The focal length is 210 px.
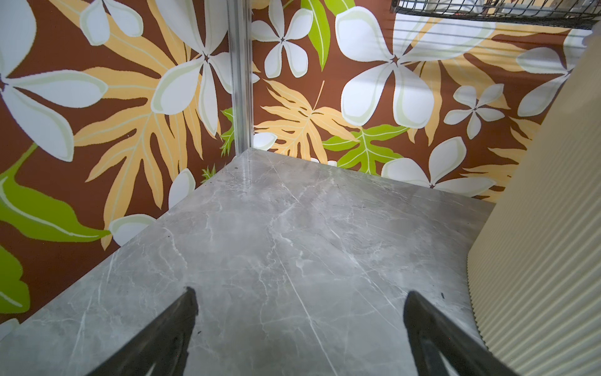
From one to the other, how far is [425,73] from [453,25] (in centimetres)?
7.3

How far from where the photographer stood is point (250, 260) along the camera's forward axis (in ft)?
0.884

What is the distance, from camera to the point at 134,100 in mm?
281

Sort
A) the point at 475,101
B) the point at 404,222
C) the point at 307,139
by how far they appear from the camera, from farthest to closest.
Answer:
the point at 307,139
the point at 475,101
the point at 404,222

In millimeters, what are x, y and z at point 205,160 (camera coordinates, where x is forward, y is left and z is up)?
(454, 202, 50)

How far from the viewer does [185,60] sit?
1.142ft

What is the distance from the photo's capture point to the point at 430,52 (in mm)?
385

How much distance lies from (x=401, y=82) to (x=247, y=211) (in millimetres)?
376

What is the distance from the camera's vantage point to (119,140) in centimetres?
27.5

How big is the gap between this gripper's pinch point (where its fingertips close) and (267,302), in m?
0.153

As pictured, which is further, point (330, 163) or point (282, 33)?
point (330, 163)

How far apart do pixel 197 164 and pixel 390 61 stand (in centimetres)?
42.7

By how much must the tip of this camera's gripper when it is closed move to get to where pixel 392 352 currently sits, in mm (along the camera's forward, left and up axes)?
(106, -89, -97)

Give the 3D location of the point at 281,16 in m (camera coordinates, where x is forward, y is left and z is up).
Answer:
(0.426, 0.037, 0.320)

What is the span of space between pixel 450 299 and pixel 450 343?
9.41 inches

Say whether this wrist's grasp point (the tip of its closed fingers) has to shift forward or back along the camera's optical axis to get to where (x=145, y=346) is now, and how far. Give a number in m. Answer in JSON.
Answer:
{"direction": "back", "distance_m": 0.028}

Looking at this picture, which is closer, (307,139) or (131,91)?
(131,91)

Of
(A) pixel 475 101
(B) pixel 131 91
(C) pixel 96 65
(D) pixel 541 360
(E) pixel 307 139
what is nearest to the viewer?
(D) pixel 541 360

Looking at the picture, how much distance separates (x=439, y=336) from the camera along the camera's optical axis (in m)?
0.070

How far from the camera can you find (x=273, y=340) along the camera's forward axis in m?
0.199

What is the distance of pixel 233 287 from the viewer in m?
0.238

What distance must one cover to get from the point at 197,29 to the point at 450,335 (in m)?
0.468

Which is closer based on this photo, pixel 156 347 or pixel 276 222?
pixel 156 347

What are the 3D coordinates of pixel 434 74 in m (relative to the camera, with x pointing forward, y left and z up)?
(0.399, -0.255, 0.196)

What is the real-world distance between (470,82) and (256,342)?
0.512 meters

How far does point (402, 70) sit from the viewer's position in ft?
1.343

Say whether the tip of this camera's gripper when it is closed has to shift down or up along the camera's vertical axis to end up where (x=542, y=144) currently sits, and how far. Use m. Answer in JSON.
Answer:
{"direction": "up", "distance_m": 0.088}
